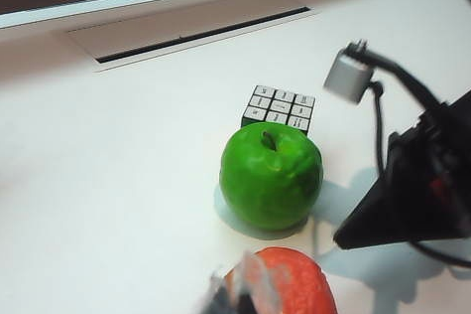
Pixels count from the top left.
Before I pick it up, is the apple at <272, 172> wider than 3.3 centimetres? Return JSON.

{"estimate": true}

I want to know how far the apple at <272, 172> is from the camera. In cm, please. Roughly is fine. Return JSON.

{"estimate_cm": 32}

